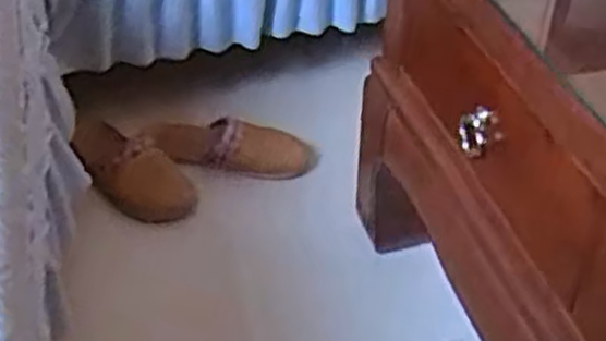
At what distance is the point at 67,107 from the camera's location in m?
1.32

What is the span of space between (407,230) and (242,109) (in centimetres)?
42.1

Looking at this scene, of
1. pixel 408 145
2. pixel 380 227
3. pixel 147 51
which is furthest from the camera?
pixel 147 51

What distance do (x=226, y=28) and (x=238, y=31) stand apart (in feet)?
0.06

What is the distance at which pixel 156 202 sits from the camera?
4.365 feet

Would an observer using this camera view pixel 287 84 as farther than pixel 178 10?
Yes

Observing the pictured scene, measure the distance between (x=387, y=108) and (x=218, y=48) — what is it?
1.401 feet

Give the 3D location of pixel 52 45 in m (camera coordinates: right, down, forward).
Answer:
(-0.351, -0.178, 1.265)

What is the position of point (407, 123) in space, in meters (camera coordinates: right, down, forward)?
(0.125, -0.056, 1.033)

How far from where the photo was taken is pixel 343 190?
1.41 metres

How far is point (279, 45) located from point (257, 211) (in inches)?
11.38

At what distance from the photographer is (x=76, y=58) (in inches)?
50.61

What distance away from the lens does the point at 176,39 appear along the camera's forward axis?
4.458 ft

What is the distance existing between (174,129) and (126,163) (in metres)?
0.13

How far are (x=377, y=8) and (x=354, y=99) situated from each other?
0.526 feet

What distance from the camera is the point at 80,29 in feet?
4.20

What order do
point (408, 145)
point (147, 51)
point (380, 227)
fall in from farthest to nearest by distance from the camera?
point (147, 51), point (380, 227), point (408, 145)

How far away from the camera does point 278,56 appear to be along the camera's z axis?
148.1cm

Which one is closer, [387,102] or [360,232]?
[387,102]

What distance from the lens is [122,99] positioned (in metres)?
1.44

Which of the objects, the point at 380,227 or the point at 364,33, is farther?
the point at 364,33

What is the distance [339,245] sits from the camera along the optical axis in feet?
4.61

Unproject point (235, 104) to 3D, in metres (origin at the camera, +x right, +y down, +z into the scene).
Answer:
(-0.110, -0.111, 1.462)
